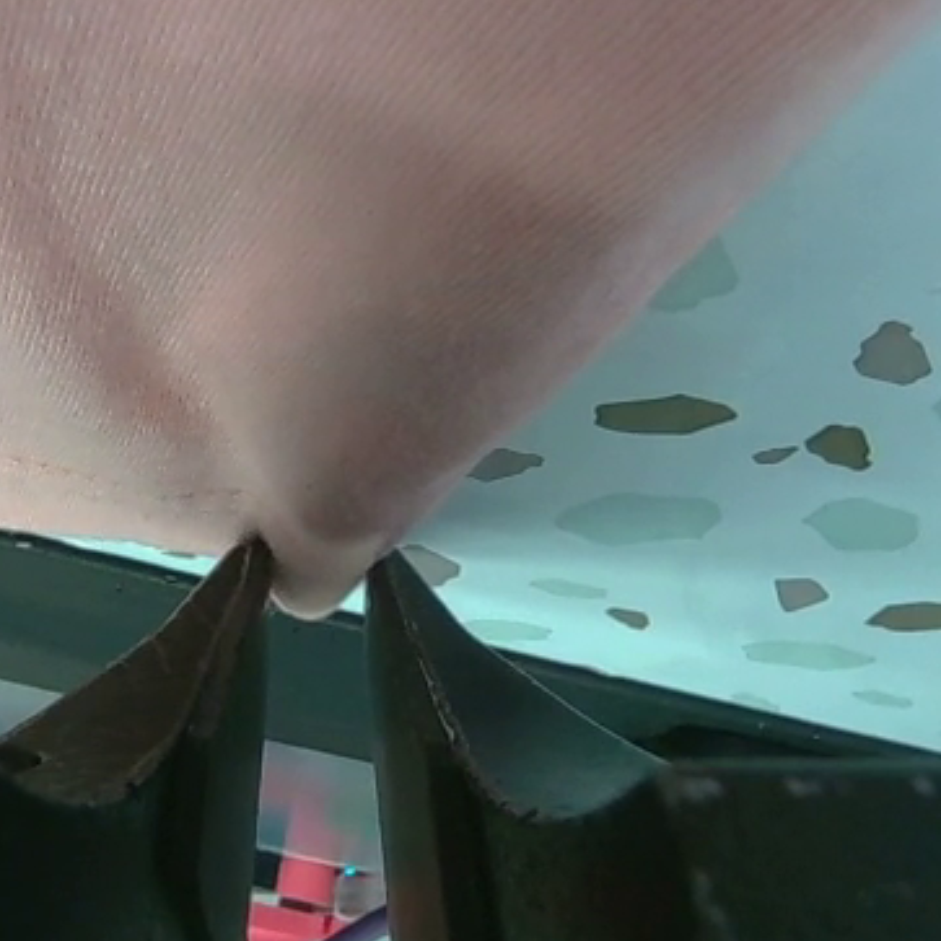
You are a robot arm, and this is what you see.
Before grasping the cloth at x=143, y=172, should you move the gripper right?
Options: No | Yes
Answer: No
